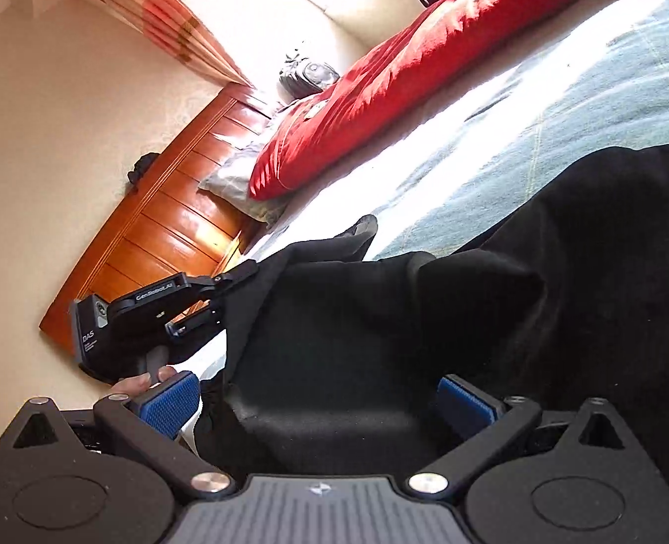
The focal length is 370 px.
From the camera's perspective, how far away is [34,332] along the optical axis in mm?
1118

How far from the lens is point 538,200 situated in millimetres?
223

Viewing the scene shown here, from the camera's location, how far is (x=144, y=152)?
57.53 inches

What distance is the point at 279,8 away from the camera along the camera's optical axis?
2091 mm

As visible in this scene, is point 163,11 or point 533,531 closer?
point 533,531

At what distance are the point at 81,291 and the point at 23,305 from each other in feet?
0.963

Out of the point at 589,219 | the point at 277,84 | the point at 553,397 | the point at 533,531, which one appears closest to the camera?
the point at 533,531

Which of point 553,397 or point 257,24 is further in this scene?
point 257,24

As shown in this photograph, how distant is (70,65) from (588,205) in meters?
2.121

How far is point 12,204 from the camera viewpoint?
44.17 inches

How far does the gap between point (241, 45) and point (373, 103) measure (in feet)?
5.035

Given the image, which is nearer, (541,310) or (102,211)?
(541,310)

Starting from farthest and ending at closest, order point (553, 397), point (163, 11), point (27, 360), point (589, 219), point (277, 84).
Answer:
point (277, 84), point (163, 11), point (27, 360), point (589, 219), point (553, 397)

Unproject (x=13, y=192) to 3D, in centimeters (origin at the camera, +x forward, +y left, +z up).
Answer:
(112.9, 139.1, 37.5)

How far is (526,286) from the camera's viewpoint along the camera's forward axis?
197mm

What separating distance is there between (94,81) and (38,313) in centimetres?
114.0

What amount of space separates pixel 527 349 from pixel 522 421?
0.422ft

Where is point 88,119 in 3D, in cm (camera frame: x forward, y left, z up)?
(134.4, 113.7, 73.2)

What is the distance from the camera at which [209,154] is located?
5.099ft

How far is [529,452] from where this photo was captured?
0.244 ft

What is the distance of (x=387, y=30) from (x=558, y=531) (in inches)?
109.71

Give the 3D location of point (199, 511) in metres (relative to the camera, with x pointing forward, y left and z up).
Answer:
(0.046, 0.021, -0.037)

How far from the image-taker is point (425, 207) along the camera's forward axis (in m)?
0.424
